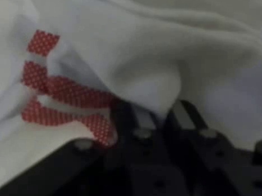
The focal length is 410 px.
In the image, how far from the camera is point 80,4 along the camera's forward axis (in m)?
0.15

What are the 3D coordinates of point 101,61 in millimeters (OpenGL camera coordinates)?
(-11, 14, -153)

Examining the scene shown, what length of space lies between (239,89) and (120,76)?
0.05 m

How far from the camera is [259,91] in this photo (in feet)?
0.56

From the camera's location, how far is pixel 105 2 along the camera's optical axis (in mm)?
153

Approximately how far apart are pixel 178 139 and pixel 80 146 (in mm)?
38

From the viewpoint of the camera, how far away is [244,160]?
0.12m

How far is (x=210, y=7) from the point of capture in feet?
0.55

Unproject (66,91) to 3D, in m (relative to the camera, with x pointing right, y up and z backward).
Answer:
(-0.027, 0.003, -0.173)

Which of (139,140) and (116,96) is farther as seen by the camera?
(116,96)

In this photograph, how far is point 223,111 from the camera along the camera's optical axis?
0.568 feet

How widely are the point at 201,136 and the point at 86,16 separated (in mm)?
60

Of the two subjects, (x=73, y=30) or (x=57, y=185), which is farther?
(x=73, y=30)

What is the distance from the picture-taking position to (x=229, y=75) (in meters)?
0.17

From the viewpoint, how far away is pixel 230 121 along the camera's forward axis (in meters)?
0.17

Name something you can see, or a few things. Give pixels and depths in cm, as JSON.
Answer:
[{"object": "towel", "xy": [189, 23], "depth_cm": 15.9}]

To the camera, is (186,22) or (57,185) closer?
(57,185)

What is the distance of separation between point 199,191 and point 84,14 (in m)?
0.07
